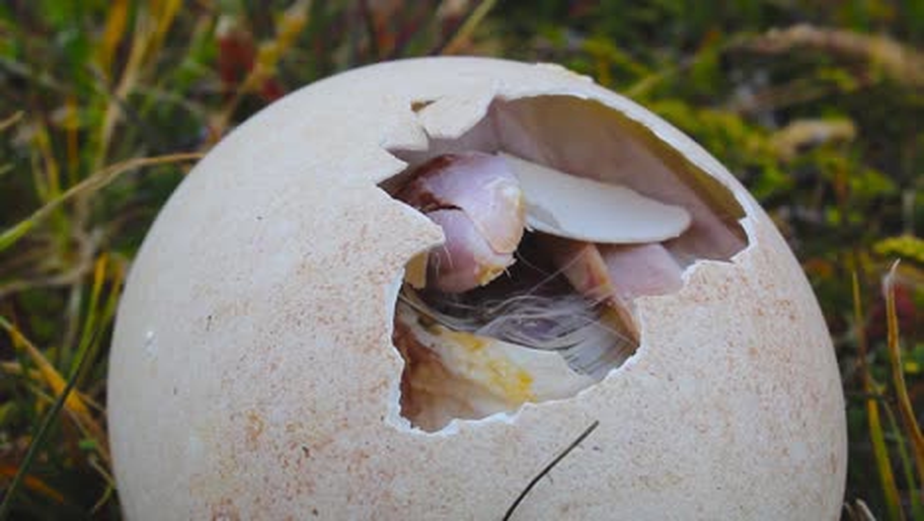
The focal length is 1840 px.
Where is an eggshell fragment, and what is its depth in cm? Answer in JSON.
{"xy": [593, 208], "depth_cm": 24.8}
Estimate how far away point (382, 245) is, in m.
0.221
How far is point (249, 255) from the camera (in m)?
0.228
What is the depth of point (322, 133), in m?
0.239
